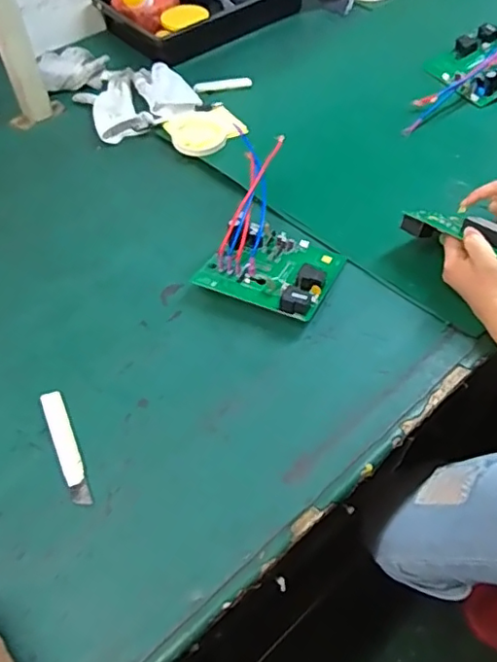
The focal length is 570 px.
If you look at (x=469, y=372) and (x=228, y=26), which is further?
(x=228, y=26)

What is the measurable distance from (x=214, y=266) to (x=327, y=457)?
28.8 cm

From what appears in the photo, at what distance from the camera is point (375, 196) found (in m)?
0.81

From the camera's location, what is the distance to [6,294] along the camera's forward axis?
2.454 feet

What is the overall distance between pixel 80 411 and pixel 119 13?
0.86 metres

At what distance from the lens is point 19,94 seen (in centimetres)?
94.7

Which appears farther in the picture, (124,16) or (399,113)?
(124,16)

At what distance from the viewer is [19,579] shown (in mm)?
520

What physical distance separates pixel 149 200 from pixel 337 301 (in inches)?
12.92

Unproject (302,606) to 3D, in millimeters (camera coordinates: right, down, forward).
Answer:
(92, 465, 947)

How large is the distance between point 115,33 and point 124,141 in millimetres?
415

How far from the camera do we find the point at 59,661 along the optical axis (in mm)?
473

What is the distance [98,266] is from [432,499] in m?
0.53

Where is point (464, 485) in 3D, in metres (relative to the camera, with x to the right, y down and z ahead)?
(0.274, 0.196, 0.706)

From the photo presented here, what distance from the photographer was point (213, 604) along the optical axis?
1.631 ft

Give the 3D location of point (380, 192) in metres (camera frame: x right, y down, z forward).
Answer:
(0.191, -0.199, 0.812)

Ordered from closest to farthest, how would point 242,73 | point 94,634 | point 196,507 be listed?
point 94,634 → point 196,507 → point 242,73

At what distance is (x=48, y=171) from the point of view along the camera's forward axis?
88.9 centimetres

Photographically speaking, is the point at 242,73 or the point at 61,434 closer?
the point at 61,434

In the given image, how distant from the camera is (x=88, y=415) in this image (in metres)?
0.62

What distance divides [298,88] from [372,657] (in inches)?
41.30

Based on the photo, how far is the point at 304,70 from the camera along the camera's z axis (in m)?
1.03

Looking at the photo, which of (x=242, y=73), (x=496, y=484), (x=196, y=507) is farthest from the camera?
(x=242, y=73)
